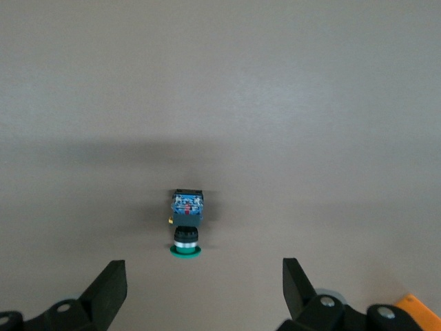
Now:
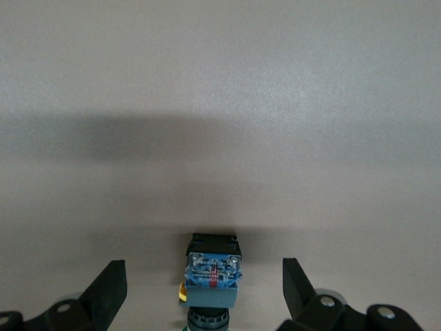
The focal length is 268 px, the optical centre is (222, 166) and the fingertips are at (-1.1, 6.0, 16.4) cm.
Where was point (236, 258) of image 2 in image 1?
[199, 198]
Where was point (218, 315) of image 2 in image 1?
[190, 231]
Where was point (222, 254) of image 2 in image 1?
[191, 195]
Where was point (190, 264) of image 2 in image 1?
[174, 201]
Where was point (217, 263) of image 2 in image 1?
[189, 200]
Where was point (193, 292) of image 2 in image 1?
[176, 217]
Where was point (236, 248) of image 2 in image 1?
[200, 193]
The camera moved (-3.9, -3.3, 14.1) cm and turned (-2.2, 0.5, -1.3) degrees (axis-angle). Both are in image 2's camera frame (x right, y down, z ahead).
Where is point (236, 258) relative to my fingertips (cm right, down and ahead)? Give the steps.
Same point in image 1: (199, 198)
Lens distortion: small
With the camera's turn undone = (199, 198) rotated by (2.2, -0.5, 1.3) degrees = (196, 187)
Shift in y = 187 - 258 = -71 px
Pixels from centre = 187 - 166 = 21 px
Depth = (focal length · move down - pixels from centre · move ahead) / shift = (268 · (-3.3) - 21 · 14.1) / (-71) = (-884.4 - 296.1) / (-71) = -1180.5 / (-71) = 16.6 cm
Right of the camera = (x - centre x) · depth / focal length = (236 - 222) · 16.6 / 268 = 0.9 cm
Down from the camera = (y - centre y) · depth / focal length = (258 - 166) · 16.6 / 268 = 5.7 cm
Offset = (right, down, depth) - fingertips = (0.9, 5.7, 16.6) - (-1.1, 6.0, 16.4) = (2.0, -0.3, 0.2) cm
Between the fingers? yes
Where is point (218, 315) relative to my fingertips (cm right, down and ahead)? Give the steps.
Same point in image 1: (190, 231)
Lens distortion: small
With the camera's turn undone = (190, 231) rotated by (2.2, -0.5, 1.3) degrees = (187, 220)
Shift in y = 220 - 315 = -95 px
Pixels from centre = 220 - 166 = 54 px
Depth = (focal length · move down - pixels from centre · move ahead) / shift = (268 · (-3.3) - 54 · 14.1) / (-95) = (-884.4 - 761.4) / (-95) = -1645.8 / (-95) = 17.3 cm
Right of the camera = (x - centre x) · depth / focal length = (218 - 222) · 17.3 / 268 = -0.3 cm
Down from the camera = (y - centre y) · depth / focal length = (315 - 166) · 17.3 / 268 = 9.6 cm
Offset = (right, down, depth) - fingertips = (-0.3, 9.6, 17.3) - (-1.1, 6.0, 16.4) = (0.8, 3.6, 0.9) cm
Between the fingers? no
